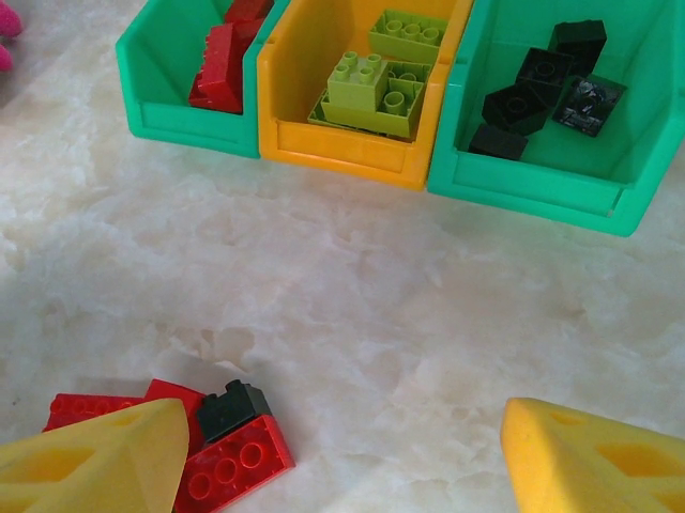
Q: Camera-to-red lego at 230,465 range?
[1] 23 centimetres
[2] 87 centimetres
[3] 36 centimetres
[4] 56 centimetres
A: 1
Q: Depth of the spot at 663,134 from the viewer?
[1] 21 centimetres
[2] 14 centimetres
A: 1
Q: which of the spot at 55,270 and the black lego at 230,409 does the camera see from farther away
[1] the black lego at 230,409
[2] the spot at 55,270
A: 2
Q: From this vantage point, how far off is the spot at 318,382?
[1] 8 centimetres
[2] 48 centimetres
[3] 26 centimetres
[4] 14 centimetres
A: 3
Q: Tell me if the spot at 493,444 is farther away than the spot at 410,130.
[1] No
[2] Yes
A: 1
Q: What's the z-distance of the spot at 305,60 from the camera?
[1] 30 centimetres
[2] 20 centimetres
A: 1
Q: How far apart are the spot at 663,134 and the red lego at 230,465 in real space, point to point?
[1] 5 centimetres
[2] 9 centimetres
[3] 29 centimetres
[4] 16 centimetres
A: 3
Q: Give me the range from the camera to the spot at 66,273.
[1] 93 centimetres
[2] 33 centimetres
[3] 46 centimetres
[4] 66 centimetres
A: 2
